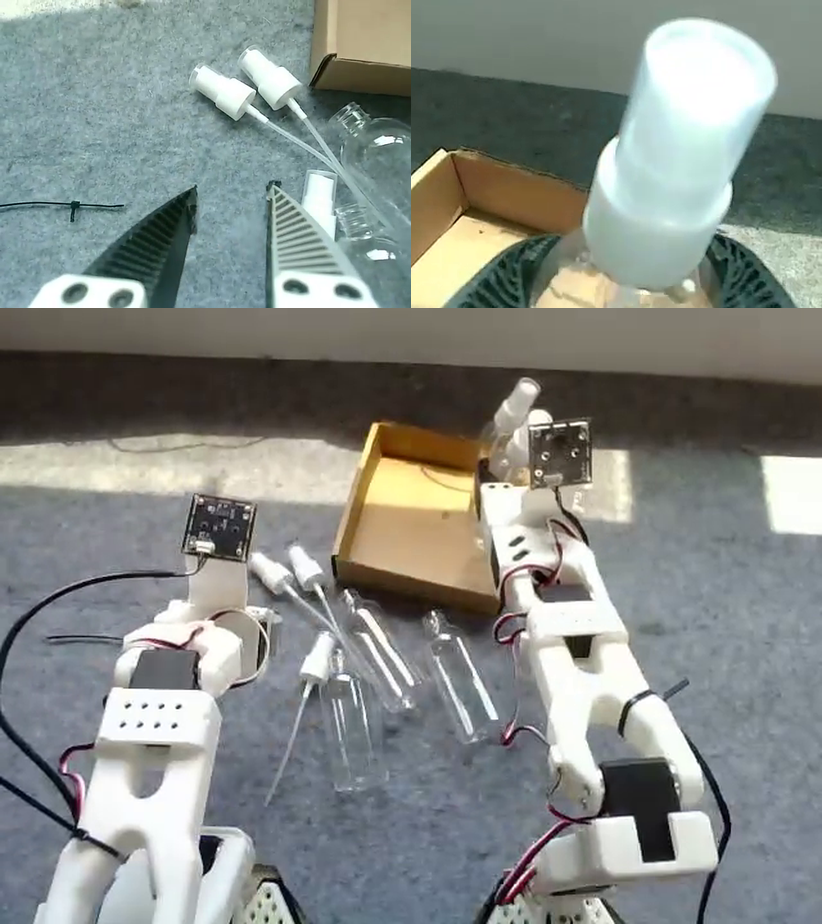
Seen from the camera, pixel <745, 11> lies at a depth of 12 inches.
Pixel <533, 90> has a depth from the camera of 14 inches.
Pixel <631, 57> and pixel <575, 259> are 10 inches apart.
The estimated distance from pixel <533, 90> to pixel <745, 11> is 6 inches.
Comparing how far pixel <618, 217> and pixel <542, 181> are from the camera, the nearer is pixel <618, 217>.
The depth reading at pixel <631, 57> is 13 inches.
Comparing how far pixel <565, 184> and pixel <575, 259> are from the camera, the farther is pixel <565, 184>.
